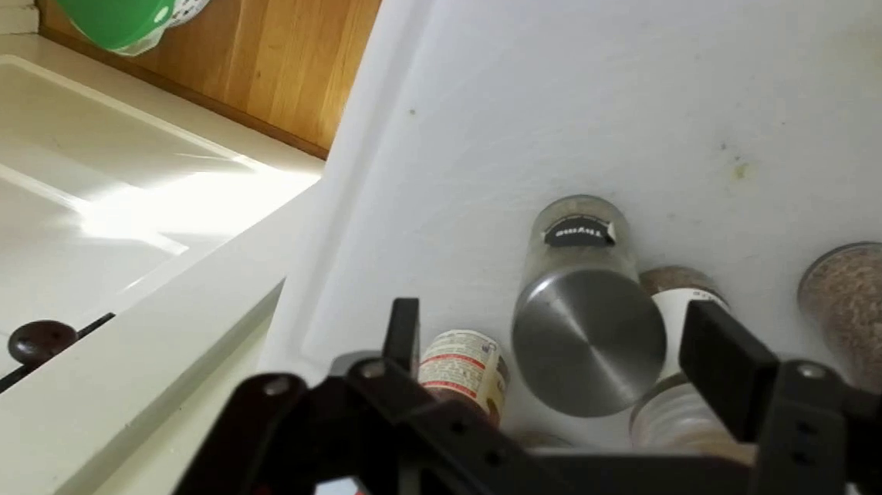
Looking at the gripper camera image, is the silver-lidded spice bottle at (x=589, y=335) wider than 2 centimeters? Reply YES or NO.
YES

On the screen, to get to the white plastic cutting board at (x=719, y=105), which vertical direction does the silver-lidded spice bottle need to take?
up

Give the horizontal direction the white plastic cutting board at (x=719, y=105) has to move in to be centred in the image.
left

